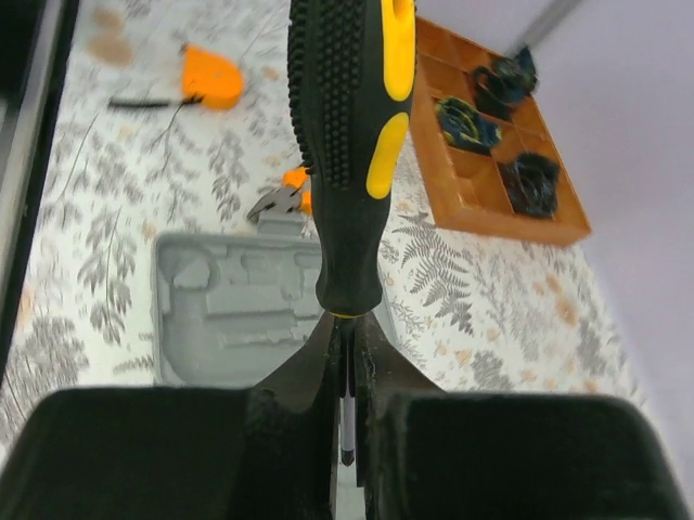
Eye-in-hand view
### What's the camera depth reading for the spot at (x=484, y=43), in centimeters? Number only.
79.8

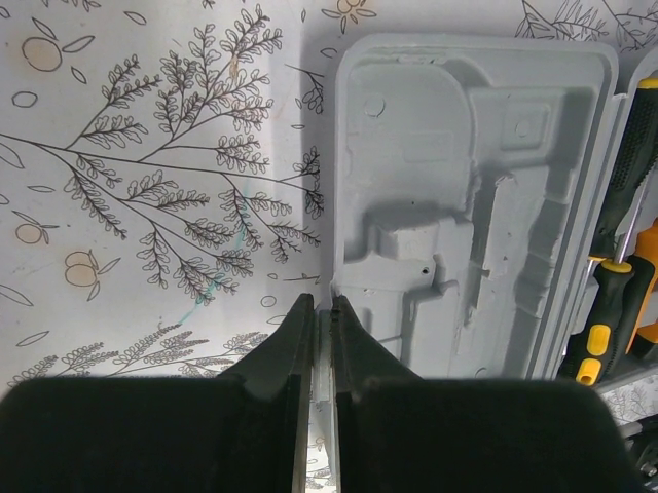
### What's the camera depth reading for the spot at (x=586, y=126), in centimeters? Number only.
16.5

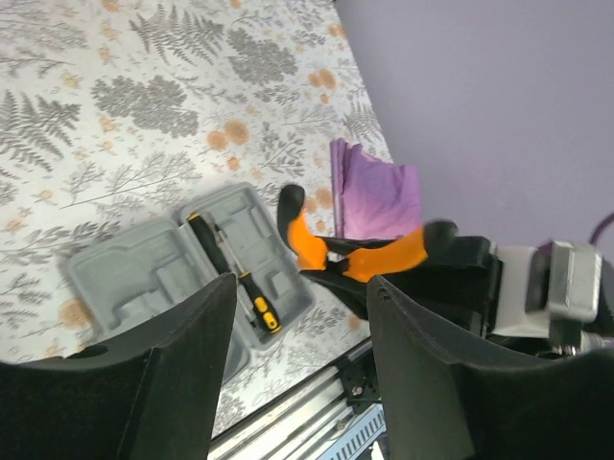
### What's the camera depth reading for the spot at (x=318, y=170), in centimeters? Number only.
64.2

